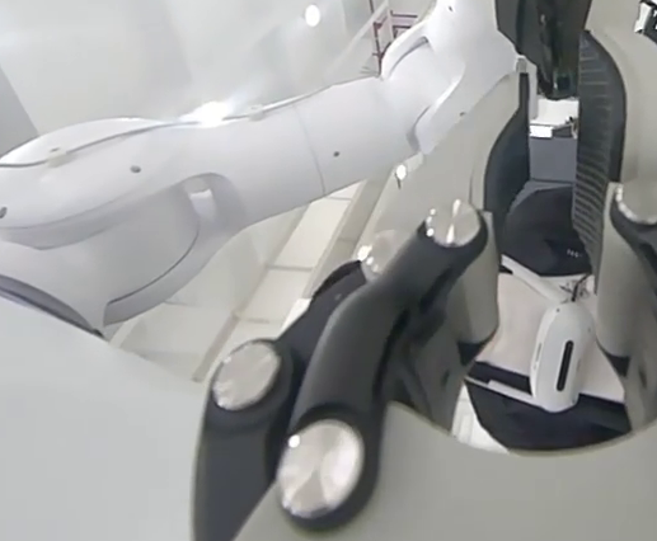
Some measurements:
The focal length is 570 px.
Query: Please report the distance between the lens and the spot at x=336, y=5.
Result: 242.5 inches
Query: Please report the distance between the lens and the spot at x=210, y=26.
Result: 200.7 inches
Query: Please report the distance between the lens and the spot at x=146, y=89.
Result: 193.6 inches
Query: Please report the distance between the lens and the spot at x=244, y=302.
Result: 204.5 inches
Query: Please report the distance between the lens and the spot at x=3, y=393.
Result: 13.3 inches
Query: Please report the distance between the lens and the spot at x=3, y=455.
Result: 12.6 inches
